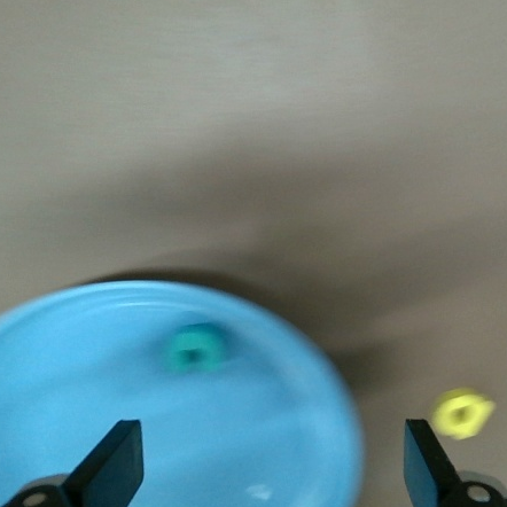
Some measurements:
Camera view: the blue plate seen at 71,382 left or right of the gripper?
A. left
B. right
A
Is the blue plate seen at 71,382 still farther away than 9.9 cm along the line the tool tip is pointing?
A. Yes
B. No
B
